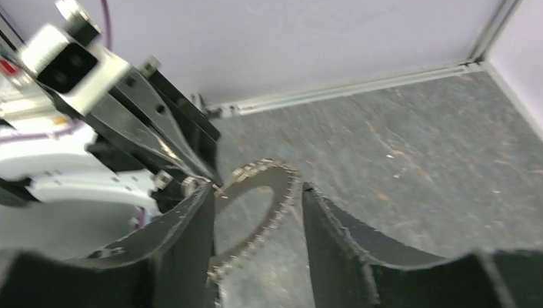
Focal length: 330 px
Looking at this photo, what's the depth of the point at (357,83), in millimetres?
841 mm
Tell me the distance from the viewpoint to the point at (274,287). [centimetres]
57.1 cm
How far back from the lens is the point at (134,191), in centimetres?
50.5 cm
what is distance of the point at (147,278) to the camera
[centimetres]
6.2 cm
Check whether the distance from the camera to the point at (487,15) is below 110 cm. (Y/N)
Y
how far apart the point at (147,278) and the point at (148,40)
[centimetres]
69.2 cm
